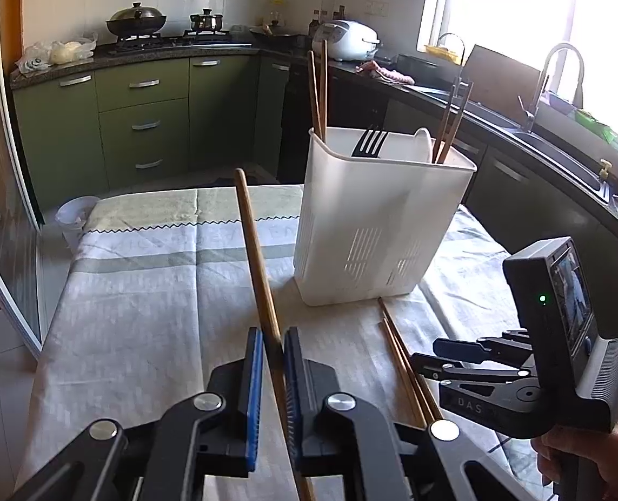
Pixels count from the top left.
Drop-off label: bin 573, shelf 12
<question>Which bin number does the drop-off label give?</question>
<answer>The label gives bin 573.</answer>
<question>Compared with the white utensil holder seen at column 377, row 222, is the spot at column 379, row 466 farther from the camera? Return a boolean.</question>
<answer>False</answer>
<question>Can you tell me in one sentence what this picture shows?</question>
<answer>A black gripper is at a cloth-covered table in a kitchen, with a chopstick between its jaws and a white utensil holder in front of it.</answer>
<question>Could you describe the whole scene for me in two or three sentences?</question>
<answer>A table covered with a pale cloth stands in a kitchen with green cabinets and dark countertops. On it are a white holder with chopsticks and a black fork, and a few loose chopsticks. A black gripper reaches in from the bottom, and a hand holds a second black device on the right.</answer>
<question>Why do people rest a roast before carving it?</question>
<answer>Resting lets the juices settle back into the meat, so less runs out when it is cut.</answer>
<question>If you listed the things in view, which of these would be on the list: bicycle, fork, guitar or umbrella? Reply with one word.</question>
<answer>Fork</answer>
